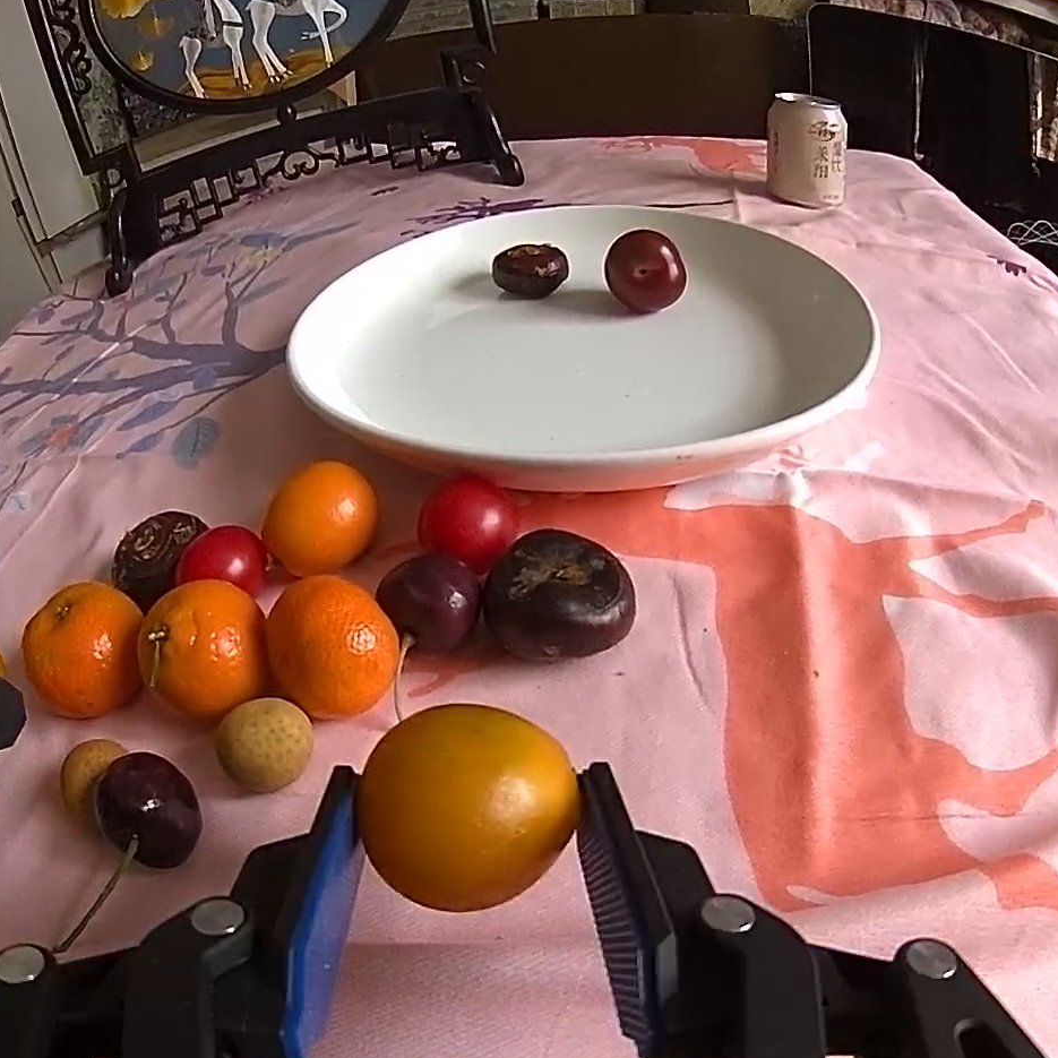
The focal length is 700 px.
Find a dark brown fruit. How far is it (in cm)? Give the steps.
Pixel: (557, 598)
Endpoints: (483, 595), (635, 595)
Size in pixels = 635 − 483 = 152 px
True size ≈ 4.1 cm
Distance = focal length × true size / size in pixels = 700 × 4.1 / 152 = 18.9 cm
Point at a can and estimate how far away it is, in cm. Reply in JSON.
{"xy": [809, 132], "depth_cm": 38.5}
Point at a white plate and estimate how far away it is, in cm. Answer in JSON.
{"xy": [564, 393], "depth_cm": 27.0}
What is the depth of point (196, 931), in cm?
7.2
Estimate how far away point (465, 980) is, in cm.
13.1
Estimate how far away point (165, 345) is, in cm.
39.9
